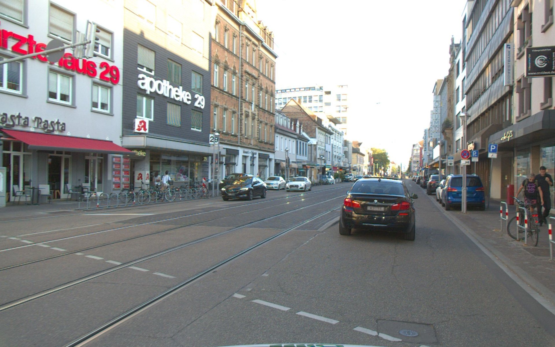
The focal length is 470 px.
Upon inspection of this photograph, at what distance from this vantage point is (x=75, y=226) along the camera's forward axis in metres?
13.6

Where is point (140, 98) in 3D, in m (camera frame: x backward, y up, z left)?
(-30.90, 4.53, 9.40)

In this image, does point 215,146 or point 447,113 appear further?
point 447,113

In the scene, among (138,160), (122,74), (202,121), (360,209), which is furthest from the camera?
(202,121)

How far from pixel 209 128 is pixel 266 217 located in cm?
2596

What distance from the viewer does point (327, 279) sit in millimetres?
6931

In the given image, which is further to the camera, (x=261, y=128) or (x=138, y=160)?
(x=261, y=128)

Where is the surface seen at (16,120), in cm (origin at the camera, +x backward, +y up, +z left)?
(-2107, 218, 1198)

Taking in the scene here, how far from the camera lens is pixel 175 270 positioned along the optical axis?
24.1 ft

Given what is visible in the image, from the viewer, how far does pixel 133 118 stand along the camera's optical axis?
29.9 m

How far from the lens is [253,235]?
37.6 feet

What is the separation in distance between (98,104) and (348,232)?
2276cm

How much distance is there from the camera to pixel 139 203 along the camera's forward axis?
24725mm

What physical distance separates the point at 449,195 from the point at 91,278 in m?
19.6

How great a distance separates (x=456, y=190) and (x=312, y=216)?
30.9ft

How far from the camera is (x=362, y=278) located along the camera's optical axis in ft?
23.1

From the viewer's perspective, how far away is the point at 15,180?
21.9 meters

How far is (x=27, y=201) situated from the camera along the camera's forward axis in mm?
22010

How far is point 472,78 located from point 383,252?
130ft

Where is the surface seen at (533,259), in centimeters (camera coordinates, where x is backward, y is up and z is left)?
(-917, -167, -494)

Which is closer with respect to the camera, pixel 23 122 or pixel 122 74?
pixel 23 122

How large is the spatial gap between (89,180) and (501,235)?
70.4 ft

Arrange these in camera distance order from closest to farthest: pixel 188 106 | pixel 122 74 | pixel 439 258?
pixel 439 258, pixel 122 74, pixel 188 106
